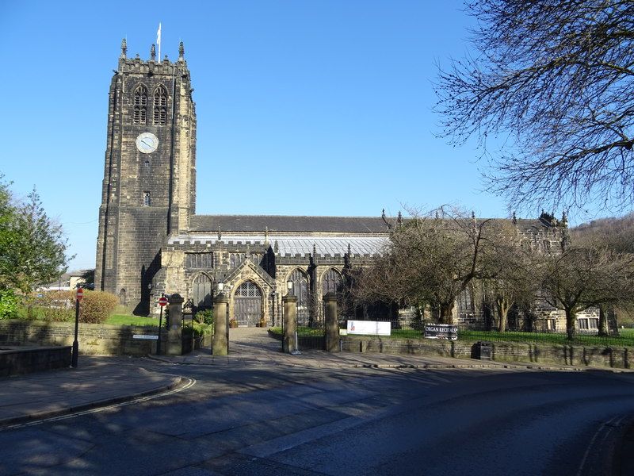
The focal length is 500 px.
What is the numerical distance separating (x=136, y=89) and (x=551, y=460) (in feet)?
174

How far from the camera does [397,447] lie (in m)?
7.39

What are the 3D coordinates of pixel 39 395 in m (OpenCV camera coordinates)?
(-6.05, 3.42, 10.88)

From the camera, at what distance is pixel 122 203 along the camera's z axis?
161 ft

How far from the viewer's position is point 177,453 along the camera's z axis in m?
6.82

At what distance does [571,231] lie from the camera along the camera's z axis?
67.1 metres

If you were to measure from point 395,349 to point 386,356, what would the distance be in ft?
5.26

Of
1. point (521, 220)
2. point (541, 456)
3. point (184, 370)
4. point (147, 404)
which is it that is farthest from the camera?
point (521, 220)

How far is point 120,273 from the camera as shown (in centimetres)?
4747

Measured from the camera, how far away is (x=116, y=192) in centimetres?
4919

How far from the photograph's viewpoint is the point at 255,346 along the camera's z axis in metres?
25.9

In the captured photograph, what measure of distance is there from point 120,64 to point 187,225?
18.2m

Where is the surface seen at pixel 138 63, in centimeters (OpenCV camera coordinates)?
(-1858, -1817, 5194)

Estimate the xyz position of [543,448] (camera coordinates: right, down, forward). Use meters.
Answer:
(3.48, 3.24, 7.69)

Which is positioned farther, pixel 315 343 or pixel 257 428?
pixel 315 343

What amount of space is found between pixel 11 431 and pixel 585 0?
1073 cm

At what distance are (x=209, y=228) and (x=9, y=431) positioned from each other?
45.6 m

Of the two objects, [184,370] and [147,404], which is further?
[184,370]

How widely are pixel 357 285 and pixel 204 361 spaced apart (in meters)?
22.5

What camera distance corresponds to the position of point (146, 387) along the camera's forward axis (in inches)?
467

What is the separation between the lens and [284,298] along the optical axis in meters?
23.6

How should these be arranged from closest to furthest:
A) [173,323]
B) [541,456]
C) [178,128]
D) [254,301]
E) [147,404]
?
[541,456] → [147,404] → [173,323] → [254,301] → [178,128]

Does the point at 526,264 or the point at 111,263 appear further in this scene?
the point at 111,263
